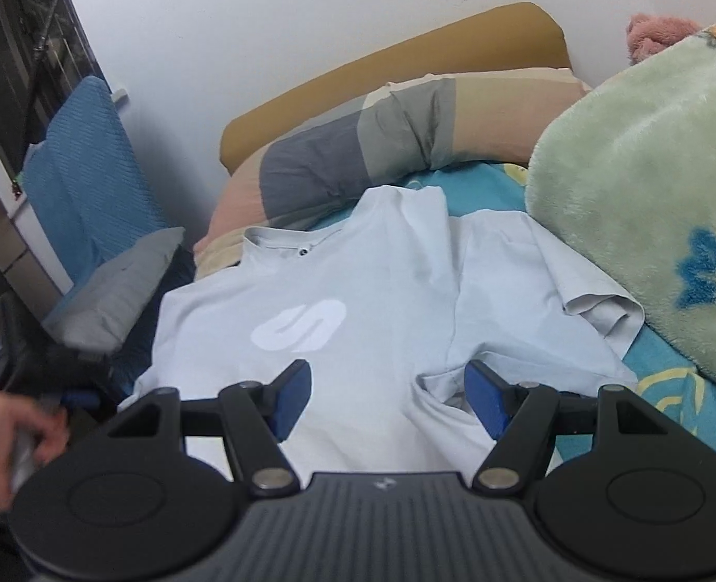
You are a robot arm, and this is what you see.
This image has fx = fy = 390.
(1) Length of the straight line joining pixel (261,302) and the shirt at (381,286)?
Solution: 140 mm.
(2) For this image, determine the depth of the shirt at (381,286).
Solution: 347 mm.
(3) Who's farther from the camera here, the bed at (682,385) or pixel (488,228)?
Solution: Pixel (488,228).
